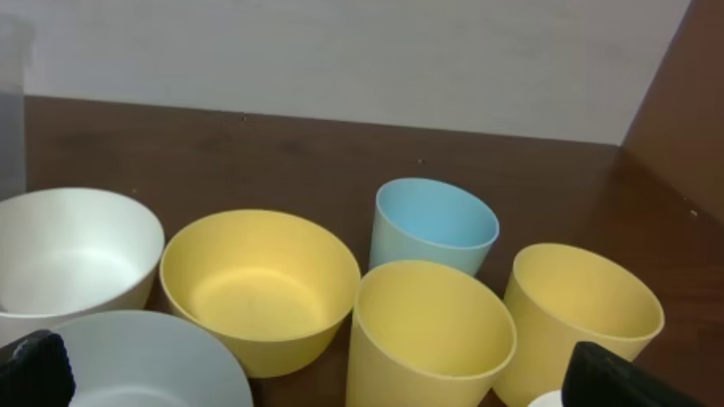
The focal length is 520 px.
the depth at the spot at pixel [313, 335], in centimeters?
27.2
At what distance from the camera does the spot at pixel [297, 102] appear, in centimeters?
59.8
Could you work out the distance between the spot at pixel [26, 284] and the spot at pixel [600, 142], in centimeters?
66.9
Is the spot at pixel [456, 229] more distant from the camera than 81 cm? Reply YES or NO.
NO
